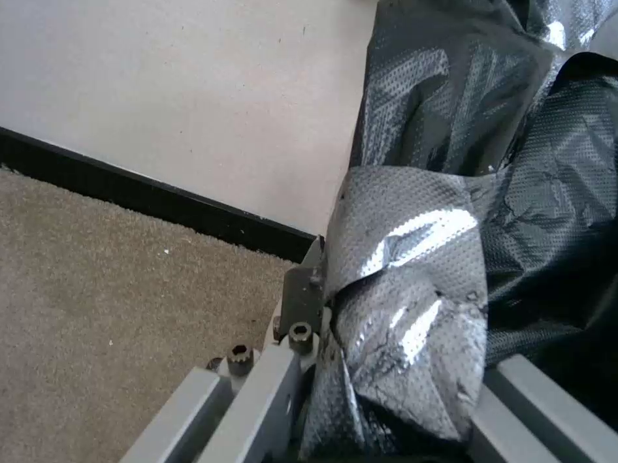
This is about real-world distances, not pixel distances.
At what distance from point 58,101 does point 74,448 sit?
0.321m

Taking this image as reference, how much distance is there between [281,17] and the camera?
37.9 centimetres

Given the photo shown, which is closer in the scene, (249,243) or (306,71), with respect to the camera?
(306,71)

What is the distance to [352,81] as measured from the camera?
1.396 ft

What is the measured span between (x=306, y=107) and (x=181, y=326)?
0.286 metres

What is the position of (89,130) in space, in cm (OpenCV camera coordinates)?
(-30.3, -10.5, 43.7)

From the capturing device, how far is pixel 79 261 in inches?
16.91

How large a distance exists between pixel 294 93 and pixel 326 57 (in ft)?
0.180

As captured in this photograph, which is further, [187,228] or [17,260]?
[187,228]

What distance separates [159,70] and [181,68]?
0.029 meters

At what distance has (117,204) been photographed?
1.613 ft

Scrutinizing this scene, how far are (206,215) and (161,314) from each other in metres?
0.137

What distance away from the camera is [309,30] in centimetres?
38.9

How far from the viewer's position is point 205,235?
533mm

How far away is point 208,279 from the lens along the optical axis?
0.496 metres

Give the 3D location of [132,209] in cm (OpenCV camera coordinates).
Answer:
(-27.7, -2.6, 49.8)

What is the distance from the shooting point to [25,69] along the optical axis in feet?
1.279

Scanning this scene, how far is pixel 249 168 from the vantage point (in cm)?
48.8

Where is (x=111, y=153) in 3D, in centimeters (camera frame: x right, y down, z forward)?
(-28.5, -8.5, 45.6)

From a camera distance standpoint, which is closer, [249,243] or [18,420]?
[18,420]

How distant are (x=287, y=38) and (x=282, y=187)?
0.172 metres
